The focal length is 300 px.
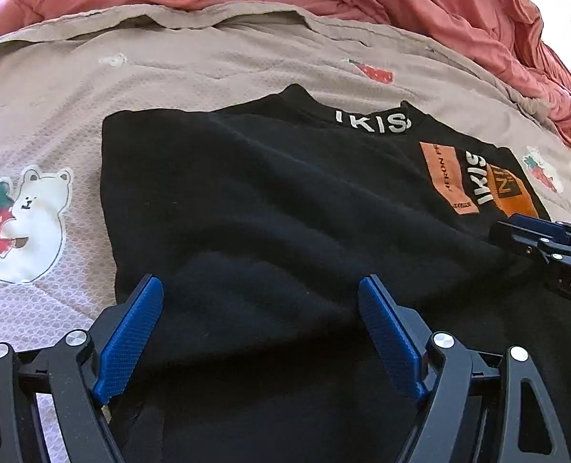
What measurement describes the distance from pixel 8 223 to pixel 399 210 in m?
0.232

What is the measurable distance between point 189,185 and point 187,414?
4.02 inches

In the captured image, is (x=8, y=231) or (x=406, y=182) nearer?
(x=8, y=231)

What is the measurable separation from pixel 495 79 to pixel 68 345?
2.356ft

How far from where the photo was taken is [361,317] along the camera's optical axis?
11.4 centimetres

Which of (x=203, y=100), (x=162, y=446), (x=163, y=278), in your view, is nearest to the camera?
(x=162, y=446)

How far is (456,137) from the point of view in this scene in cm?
26.6

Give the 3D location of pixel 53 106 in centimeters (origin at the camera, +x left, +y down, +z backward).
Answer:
(20.3, -10.7, -18.3)

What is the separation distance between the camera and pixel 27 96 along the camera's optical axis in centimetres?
18.7

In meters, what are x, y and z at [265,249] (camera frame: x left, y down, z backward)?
(0.008, 0.007, -0.121)

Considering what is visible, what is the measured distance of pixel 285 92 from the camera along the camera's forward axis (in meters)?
0.227

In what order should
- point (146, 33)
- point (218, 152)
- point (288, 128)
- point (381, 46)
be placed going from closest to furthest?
1. point (218, 152)
2. point (288, 128)
3. point (146, 33)
4. point (381, 46)

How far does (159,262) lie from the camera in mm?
118

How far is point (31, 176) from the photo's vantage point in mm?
144

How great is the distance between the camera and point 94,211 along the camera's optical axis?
0.147 metres

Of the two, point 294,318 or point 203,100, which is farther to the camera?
point 203,100

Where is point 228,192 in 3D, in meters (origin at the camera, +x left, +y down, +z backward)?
(0.026, -0.018, -0.134)

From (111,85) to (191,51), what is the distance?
10.8 centimetres

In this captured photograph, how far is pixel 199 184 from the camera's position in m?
0.136

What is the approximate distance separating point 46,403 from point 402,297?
6.56 inches

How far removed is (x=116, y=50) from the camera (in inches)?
10.12

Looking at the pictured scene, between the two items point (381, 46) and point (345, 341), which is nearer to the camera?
point (345, 341)

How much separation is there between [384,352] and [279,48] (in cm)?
34.6
